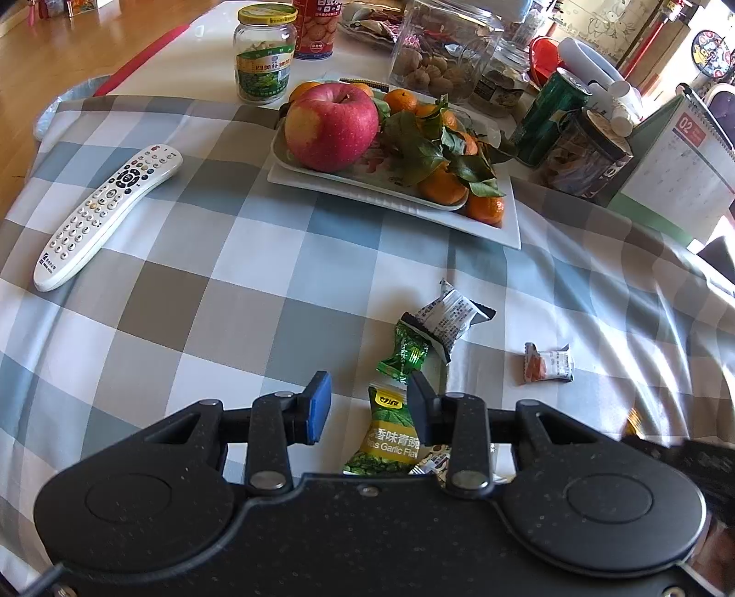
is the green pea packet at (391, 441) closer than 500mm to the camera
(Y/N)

Y

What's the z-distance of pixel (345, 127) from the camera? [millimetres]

229mm

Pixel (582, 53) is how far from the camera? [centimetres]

31.7cm

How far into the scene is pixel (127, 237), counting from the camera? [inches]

9.5in

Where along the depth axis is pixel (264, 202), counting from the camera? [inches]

11.3in

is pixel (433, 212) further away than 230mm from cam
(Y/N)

Y

